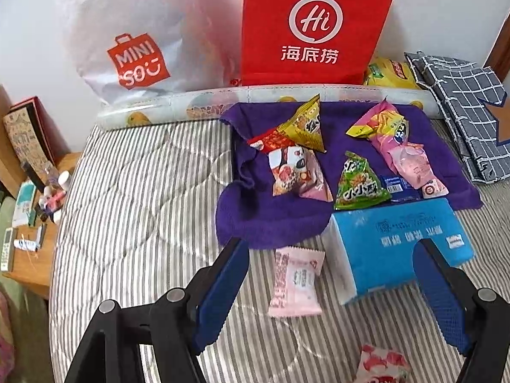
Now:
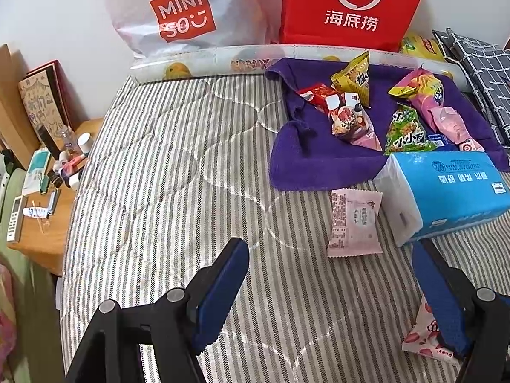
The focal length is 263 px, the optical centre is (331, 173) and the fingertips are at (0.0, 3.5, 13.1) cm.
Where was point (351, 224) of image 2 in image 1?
[291, 285]
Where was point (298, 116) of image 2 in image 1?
[246, 170]
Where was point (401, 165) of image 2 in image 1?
[340, 228]
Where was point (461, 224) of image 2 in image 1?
[409, 282]
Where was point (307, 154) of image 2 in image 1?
[252, 213]
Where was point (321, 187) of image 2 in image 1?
[266, 246]
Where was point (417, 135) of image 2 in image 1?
[368, 186]
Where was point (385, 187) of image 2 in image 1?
[330, 244]
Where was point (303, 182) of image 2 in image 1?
[249, 240]
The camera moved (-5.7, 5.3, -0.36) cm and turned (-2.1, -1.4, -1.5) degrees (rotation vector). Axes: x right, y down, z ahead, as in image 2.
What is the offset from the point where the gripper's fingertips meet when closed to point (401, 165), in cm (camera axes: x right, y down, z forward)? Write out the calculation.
Match in image 1: (340, 228)
Lens distortion: small
With the camera's turn undone = (340, 228) rotated by (2.1, 1.4, 1.5) degrees = (345, 218)
Parallax in x = 345 - 401 = -56 px
Pixels from centre = 345 - 331 = 14 px
Depth = (focal length * move right - pixels from centre * move ahead) / parallax = (263 * (-5.7) - 14 * (-0.36)) / (-56) = (-1499.1 - (-5.04)) / (-56) = -1494.06 / (-56) = 26.7 cm
Right of the camera = (x - centre x) * depth / focal length = (401 - 331) * 26.7 / 263 = 7.1 cm
Down from the camera = (y - centre y) * depth / focal length = (165 - 173) * 26.7 / 263 = -0.8 cm
From the fingertips = (right, down, depth) - fingertips = (7.1, -0.8, 26.7) - (0.0, 3.5, 13.1) = (7.1, -4.3, 13.6) cm
Between the fingers? no
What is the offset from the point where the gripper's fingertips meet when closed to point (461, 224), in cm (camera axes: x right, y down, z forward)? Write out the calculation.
Match in image 1: (409, 282)
Lens distortion: too large to triangulate
Depth by eye ~ 26.4 cm
Right of the camera ~ 14.5 cm
Down from the camera ~ 5.7 cm
From the fingertips = (right, down, depth) - fingertips = (14.5, 5.7, 26.4) - (0.0, 3.5, 13.1) = (14.5, 2.2, 13.3) cm
Between the fingers? no
